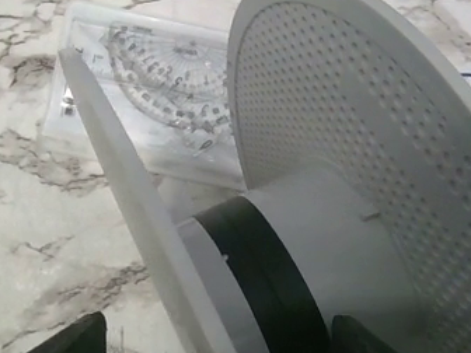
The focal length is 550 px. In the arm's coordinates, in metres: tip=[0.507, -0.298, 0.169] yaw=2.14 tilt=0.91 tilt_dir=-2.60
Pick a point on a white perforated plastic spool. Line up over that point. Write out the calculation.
White perforated plastic spool: pixel (337, 81)
Going straight down, the gripper lands at: (218, 327)
Gap right in the image ~ 0.032 m
Gap up in the image ~ 0.066 m
Image right, in the arm's axes = (cos(yaw), sin(yaw)) = (cos(2.14), sin(2.14)) = (-0.539, 0.842)
Image up, in the arm's axes = (-sin(yaw), cos(yaw)) = (-0.842, -0.539)
Move = gap right * image right + gap up * image up = 0.032 * (-0.539, 0.842) + 0.066 * (-0.842, -0.539) = (-0.073, -0.009) m
New position = tip + move = (0.507, -0.298) + (-0.073, -0.009) = (0.434, -0.307) m
Distance to move = sqrt((-0.073)**2 + (-0.009)**2) = 0.074 m
Lined up before moving (within 0.02 m)? 0.074 >= 0.02, so no
